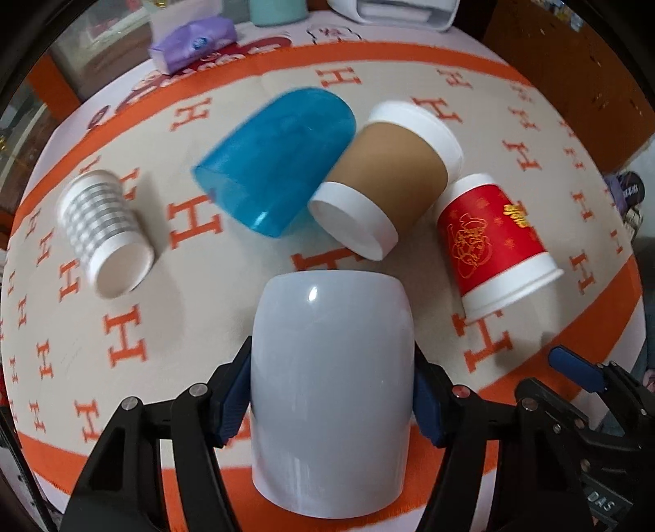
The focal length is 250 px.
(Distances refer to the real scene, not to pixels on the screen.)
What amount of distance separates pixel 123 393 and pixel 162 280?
99mm

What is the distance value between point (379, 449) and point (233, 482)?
12.7 cm

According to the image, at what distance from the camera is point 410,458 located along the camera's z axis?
0.13m

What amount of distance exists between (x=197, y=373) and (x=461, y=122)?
331 millimetres

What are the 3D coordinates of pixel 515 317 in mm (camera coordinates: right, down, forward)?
(146, 31, 152)

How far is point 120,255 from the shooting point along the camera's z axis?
0.12 meters

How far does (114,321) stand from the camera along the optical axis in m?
0.15

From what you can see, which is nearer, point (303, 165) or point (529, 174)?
point (303, 165)

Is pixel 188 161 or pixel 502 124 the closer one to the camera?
pixel 188 161

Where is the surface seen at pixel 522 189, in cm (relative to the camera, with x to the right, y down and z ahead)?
(19.7, -8.8, 18.4)

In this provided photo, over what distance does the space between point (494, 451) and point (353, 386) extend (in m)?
0.17

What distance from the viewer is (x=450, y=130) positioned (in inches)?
7.87

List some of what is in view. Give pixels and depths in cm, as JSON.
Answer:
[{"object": "white cup", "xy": [332, 368], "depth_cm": 7.2}]

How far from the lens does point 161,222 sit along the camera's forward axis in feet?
0.56

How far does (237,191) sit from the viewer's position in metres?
0.12

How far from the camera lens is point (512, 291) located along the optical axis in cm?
9.8

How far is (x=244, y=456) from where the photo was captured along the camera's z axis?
128mm

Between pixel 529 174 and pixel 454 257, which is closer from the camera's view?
pixel 454 257
